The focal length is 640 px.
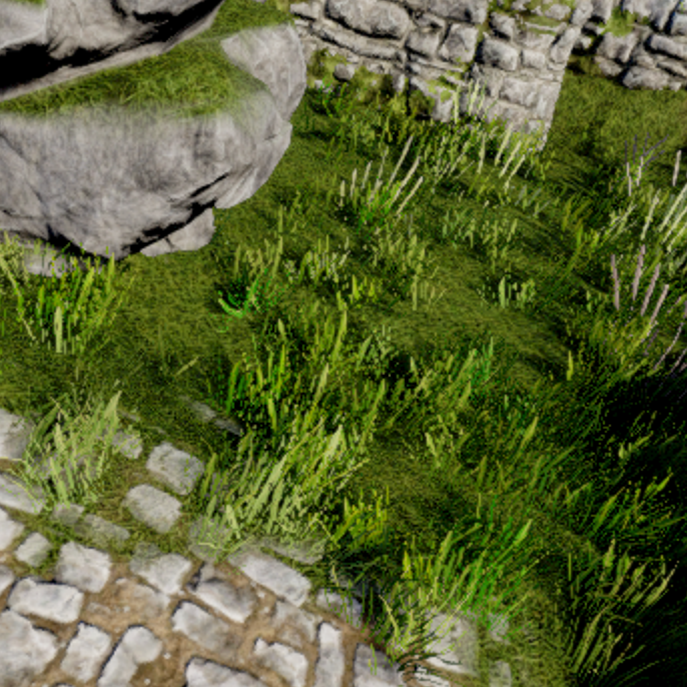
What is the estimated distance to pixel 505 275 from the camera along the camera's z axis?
7336 millimetres

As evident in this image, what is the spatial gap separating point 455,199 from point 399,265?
8.52ft

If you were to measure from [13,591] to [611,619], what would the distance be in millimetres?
3521

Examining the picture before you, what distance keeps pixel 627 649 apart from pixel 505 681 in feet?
3.05

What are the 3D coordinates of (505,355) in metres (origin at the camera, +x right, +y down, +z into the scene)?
(1.29, 0.13, 5.67)

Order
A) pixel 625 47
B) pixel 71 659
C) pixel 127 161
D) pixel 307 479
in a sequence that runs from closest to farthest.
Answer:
pixel 71 659
pixel 307 479
pixel 127 161
pixel 625 47

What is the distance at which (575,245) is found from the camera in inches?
330

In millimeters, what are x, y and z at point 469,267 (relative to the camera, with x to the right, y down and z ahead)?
(1271, -768, 7313)

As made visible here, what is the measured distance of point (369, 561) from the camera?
3.74m

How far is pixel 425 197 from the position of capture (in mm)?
8372

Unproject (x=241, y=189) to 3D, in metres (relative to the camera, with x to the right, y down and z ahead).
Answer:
(-0.83, -1.19, 5.12)

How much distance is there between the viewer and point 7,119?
14.7ft

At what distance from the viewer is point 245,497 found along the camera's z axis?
347cm

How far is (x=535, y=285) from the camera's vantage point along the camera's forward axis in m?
7.40

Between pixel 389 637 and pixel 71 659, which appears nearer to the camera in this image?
pixel 71 659

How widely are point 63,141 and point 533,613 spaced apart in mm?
4414

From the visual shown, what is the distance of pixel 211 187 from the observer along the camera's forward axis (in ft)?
16.1

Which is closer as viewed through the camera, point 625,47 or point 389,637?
point 389,637

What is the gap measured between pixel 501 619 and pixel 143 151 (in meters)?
3.87

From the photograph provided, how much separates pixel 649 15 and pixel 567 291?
5698mm

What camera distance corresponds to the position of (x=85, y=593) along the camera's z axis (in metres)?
2.90

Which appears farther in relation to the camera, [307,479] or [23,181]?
[23,181]

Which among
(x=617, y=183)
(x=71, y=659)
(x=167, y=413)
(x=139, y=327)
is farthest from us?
(x=617, y=183)
